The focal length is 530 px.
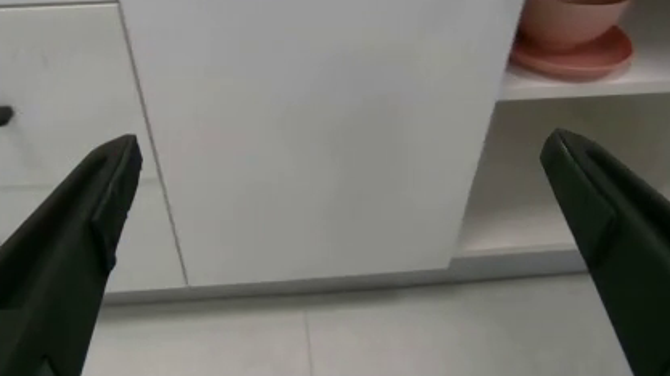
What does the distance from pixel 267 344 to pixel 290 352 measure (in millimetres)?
37

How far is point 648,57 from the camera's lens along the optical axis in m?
0.693

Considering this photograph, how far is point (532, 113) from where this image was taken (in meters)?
1.022

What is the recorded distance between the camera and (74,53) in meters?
0.503

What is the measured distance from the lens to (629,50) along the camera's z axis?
2.182ft

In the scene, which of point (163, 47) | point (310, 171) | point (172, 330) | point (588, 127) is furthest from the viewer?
point (588, 127)

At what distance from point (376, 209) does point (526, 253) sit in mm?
285

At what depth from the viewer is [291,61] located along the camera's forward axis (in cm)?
53.6

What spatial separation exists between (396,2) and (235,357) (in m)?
0.558

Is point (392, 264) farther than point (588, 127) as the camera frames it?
No

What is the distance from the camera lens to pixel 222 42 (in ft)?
1.683

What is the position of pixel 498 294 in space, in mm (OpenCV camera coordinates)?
(271, 177, 894)

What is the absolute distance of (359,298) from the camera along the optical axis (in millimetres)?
876

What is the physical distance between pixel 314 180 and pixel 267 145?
0.259 feet

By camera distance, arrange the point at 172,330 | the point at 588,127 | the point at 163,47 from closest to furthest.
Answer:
the point at 163,47
the point at 172,330
the point at 588,127

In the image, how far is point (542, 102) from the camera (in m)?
1.043

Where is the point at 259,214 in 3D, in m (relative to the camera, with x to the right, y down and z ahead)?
(-0.096, 0.034, 0.670)

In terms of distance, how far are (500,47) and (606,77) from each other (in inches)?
6.92

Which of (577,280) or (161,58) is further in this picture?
(577,280)

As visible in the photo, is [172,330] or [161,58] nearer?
[161,58]

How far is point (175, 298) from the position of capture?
834 mm

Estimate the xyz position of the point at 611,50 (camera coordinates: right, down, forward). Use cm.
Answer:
(34.1, -17.0, 66.9)

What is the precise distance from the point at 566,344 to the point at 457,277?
190 mm
